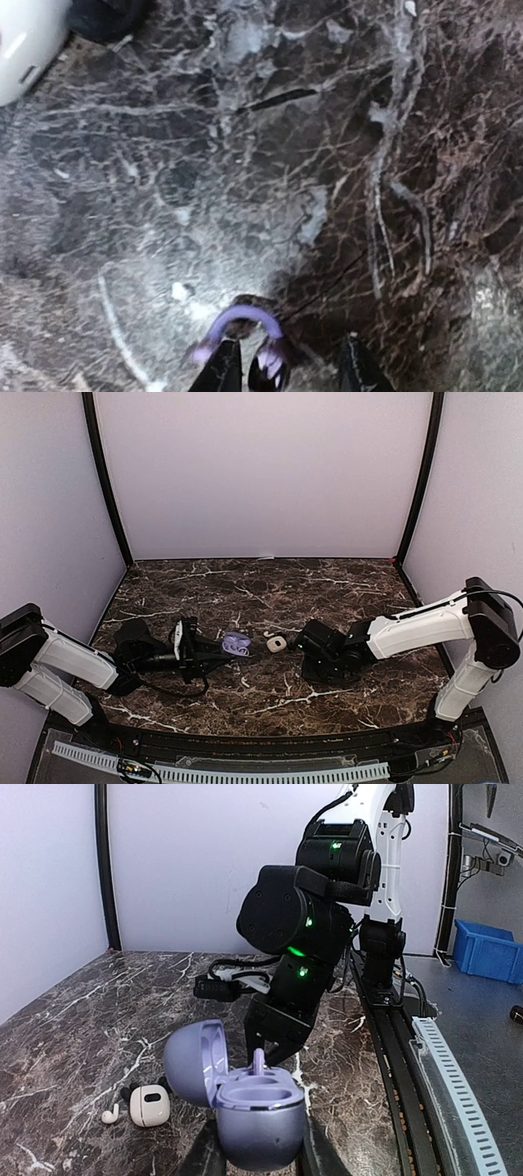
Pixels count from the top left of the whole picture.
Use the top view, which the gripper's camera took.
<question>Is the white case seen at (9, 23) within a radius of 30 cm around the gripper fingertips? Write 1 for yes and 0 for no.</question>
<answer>1</answer>
